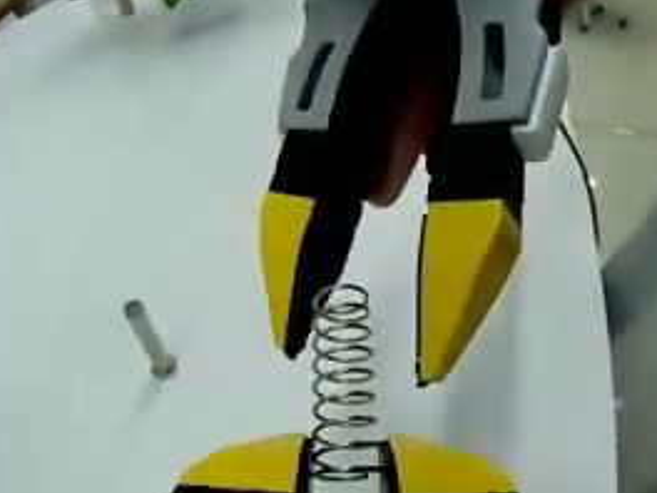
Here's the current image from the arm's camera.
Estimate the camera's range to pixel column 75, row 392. 29.8 cm.
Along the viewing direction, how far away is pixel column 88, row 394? 29.6 cm.
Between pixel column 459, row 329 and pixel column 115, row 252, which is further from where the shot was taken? Pixel column 115, row 252.
